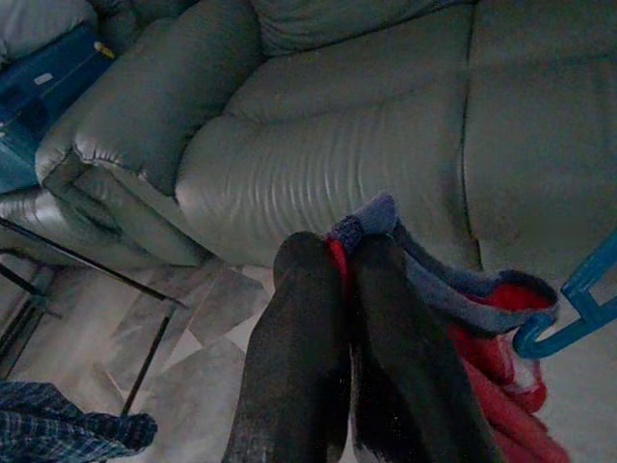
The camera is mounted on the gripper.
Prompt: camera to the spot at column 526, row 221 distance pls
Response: 19.5 in

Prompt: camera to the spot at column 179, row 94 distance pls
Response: 30.8 in

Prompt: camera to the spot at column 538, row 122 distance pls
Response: 17.7 in

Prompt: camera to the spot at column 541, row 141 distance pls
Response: 17.5 in

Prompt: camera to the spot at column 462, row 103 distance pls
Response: 20.4 in

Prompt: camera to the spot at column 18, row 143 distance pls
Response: 33.7 in

